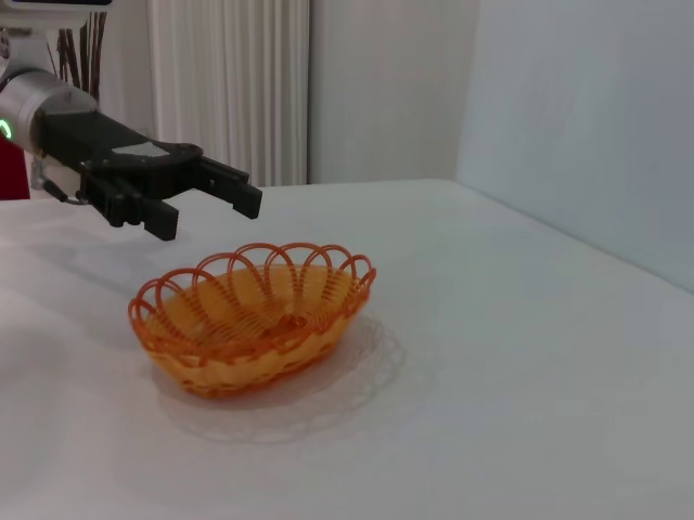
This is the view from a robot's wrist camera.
Estimate the camera's range to the point at (x=230, y=104). I need it in cm. Round it.
191
I'd like the distance from the camera to the point at (x=514, y=454). I need it in cm. Round it.
33
Which has more distance from the camera: the point at (x=34, y=291) or the point at (x=635, y=449)?
point at (x=34, y=291)
What depth would a depth sensor at the camera report for the point at (x=274, y=43)? I need it in cm. Round it.
189
In the actual world, the point at (x=601, y=154) is how far from the point at (x=274, y=43)? I need it in cm. Round it.
144
What's the distance to the point at (x=601, y=154) from the camera position? I need it in cm. Round it.
63
Along the viewing direction, how far away is the point at (x=374, y=406)? I need it in cm. Round it.
37
